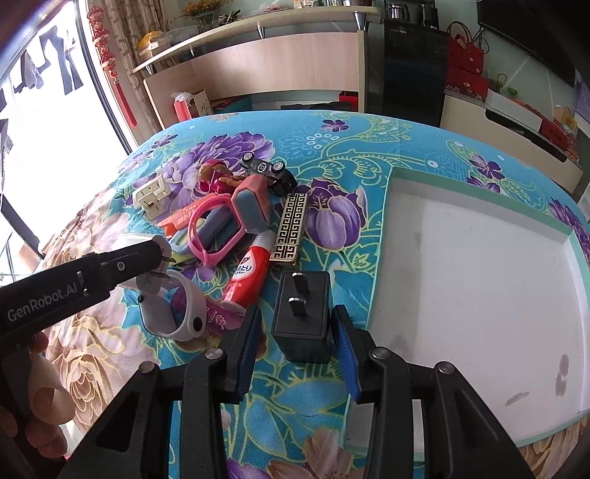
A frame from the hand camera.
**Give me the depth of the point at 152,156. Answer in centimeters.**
35.7 cm

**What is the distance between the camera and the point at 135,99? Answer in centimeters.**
91.1 cm

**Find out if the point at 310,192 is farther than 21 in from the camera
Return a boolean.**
False

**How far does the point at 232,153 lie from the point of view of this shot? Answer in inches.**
11.9 in

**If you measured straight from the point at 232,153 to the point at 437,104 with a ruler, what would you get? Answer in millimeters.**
1148 mm

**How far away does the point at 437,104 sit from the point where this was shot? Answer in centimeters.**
79.7 cm

